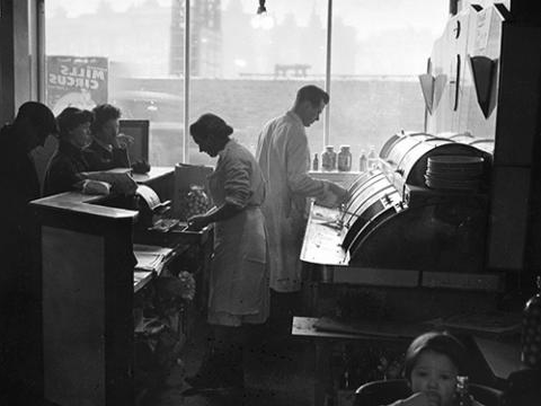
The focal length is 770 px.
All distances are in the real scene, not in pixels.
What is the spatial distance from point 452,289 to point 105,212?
174cm

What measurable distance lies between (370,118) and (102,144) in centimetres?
294

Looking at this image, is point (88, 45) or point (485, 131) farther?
point (88, 45)

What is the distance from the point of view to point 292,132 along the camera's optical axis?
599 cm

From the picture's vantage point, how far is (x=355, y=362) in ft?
12.5

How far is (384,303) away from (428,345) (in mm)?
1397

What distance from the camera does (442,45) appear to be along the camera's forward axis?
254 inches

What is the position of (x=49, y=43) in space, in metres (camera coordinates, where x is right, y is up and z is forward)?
(-2.13, 1.53, 7.33)

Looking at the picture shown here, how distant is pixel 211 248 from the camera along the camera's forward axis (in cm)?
626

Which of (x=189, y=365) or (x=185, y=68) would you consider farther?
(x=185, y=68)

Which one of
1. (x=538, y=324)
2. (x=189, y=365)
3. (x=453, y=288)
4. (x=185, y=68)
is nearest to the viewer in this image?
(x=538, y=324)

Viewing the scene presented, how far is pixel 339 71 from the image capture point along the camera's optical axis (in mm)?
7346

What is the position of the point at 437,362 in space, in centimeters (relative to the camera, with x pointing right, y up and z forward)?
(53, -50, 246)

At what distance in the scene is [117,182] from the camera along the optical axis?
4.67 meters

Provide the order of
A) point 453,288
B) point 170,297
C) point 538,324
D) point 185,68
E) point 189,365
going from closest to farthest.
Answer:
1. point 538,324
2. point 453,288
3. point 170,297
4. point 189,365
5. point 185,68

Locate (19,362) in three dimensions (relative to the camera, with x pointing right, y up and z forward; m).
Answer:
(-1.40, -0.89, 4.26)

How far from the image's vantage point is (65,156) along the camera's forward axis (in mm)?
4803

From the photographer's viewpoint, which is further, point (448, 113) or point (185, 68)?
point (185, 68)

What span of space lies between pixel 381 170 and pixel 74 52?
326cm

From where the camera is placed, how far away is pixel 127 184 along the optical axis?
471cm

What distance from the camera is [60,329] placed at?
3701 mm

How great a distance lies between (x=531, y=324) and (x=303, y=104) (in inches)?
132

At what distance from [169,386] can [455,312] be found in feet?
7.12
